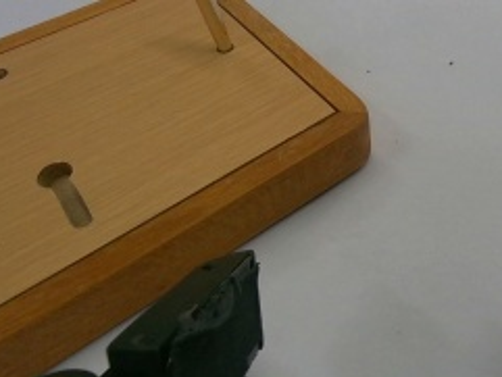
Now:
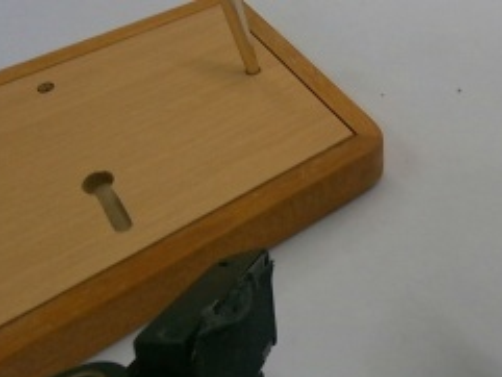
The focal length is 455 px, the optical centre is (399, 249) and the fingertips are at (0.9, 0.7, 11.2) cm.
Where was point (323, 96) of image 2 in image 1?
[302, 73]
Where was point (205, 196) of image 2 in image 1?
[173, 185]
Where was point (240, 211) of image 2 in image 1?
[212, 200]
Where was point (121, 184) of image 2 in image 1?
[81, 175]
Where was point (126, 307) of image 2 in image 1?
[86, 310]
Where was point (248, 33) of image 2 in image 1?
[218, 8]
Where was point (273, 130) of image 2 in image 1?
[248, 110]
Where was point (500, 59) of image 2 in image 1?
[494, 28]
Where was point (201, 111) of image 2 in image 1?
[168, 93]
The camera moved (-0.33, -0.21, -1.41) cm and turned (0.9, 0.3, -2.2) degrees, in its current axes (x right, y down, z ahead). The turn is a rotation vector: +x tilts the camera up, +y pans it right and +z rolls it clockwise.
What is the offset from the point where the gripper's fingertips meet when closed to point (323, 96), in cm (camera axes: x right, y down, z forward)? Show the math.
Same point in image 1: (302, 73)
Lens distortion: small
With the camera's turn undone = (302, 73) rotated by (-0.9, -0.3, 2.2) degrees = (307, 77)
Parallax in y = 77 - 96 = -19 px
Pixels from centre = 77 - 249 = -172 px
Depth = (focal length * move down - pixels from centre * move ahead) / parallax = (455 * (-0.21) - (-172) * (-1.41)) / (-19) = (-95.55 - 242.52) / (-19) = -338.07 / (-19) = 17.8 cm
Right of the camera = (x - centre x) * depth / focal length = (323 - 399) * 17.8 / 455 = -3.0 cm
Down from the camera = (y - centre y) * depth / focal length = (96 - 249) * 17.8 / 455 = -6.0 cm
Offset = (right, down, depth) - fingertips = (-3.0, -6.0, 17.8) - (0.9, 0.7, 11.2) = (-3.9, -6.7, 6.6) cm
If I closed now, would that point be between the fingertips? no
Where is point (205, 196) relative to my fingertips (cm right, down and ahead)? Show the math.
Same point in image 1: (173, 185)
Lens distortion: small
With the camera's turn undone = (173, 185) rotated by (-0.9, -0.3, 2.2) degrees = (173, 183)
Parallax in x = 173 - 205 = -32 px
Pixels from centre = 173 - 399 = -226 px
Depth = (focal length * move right - pixels from centre * move ahead) / parallax = (455 * (-0.33) - (-226) * (-1.41)) / (-32) = (-150.15 - 318.66) / (-32) = -468.81 / (-32) = 14.7 cm
Right of the camera = (x - centre x) * depth / focal length = (205 - 399) * 14.7 / 455 = -6.3 cm
Down from the camera = (y - centre y) * depth / focal length = (196 - 249) * 14.7 / 455 = -1.7 cm
Offset = (right, down, depth) - fingertips = (-6.3, -1.7, 14.7) - (0.9, 0.7, 11.2) = (-7.2, -2.4, 3.5) cm
If I closed now, would that point be between the fingertips? no
